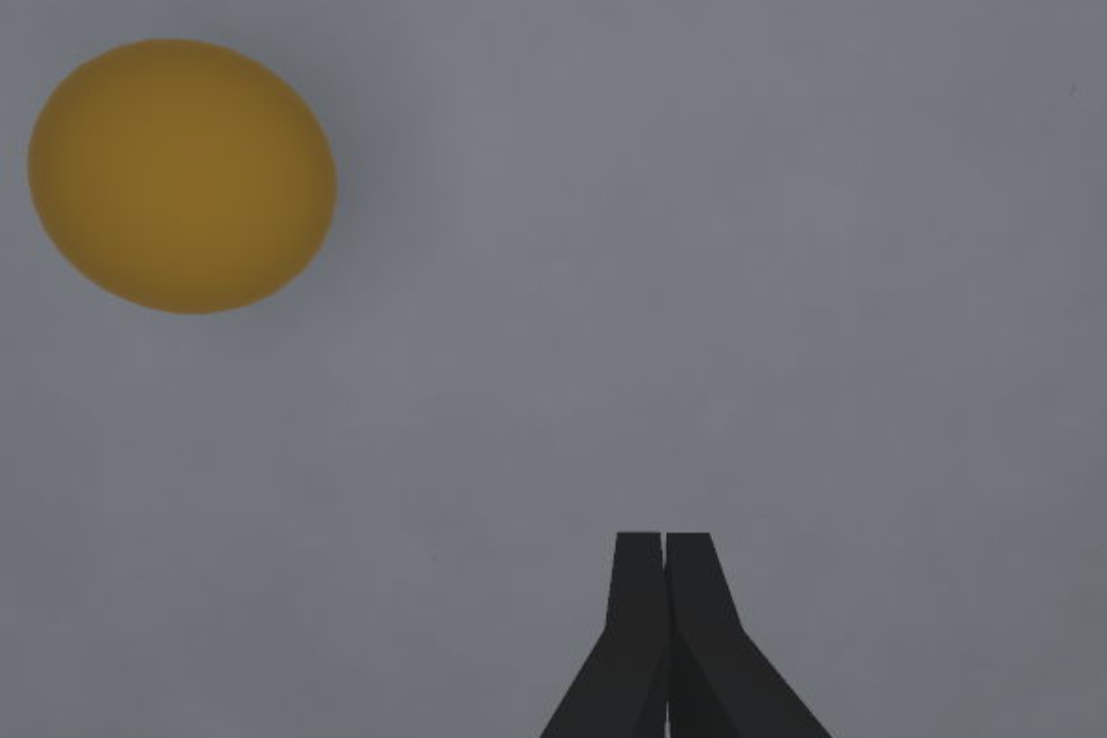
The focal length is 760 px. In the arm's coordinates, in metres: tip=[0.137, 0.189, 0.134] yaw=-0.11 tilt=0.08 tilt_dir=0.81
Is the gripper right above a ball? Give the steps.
Ball: pixel (181, 176)
Spot straight below the gripper: (617, 348)
Offset right in the picture ≈ -0.096 m
Offset up in the picture ≈ 0.063 m
Picture right, in the arm's axes = (cos(yaw), sin(yaw)) = (cos(-0.11), sin(-0.11)) = (0.994, -0.110)
Picture up, in the arm's axes = (-sin(yaw), cos(yaw)) = (0.110, 0.994)
Move = offset right * picture right + offset up * picture up = -0.096 * (0.994, -0.110) + 0.063 * (0.110, 0.994) = (-0.088, 0.073) m
Target = tip + move = (0.137, 0.189) + (-0.088, 0.073) = (0.049, 0.262) m
Length of the move = sqrt((-0.088)^2 + 0.073^2) = 0.114 m
Lined up (within 0.02 m)? 0.114 >= 0.02, so no
